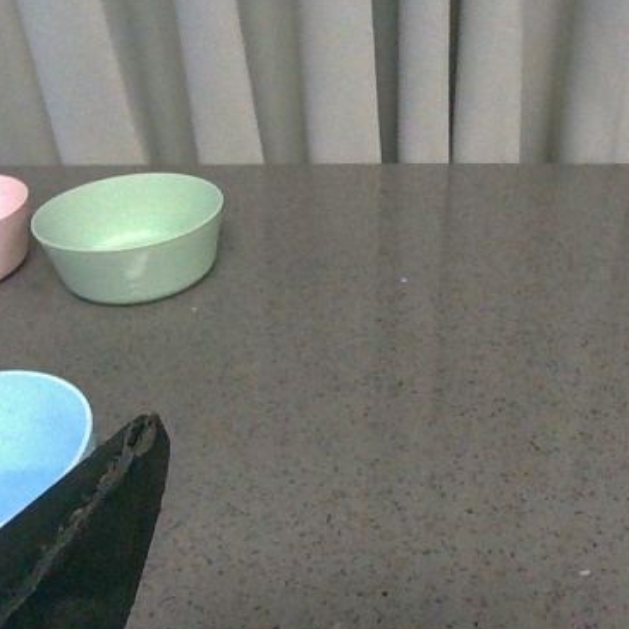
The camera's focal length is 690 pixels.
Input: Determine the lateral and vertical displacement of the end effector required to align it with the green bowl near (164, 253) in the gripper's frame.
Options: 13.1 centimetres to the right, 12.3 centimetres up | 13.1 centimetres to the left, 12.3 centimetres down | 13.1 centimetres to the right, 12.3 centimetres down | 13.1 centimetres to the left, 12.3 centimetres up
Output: 13.1 centimetres to the left, 12.3 centimetres down
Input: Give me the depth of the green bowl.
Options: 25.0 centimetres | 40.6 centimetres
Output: 40.6 centimetres
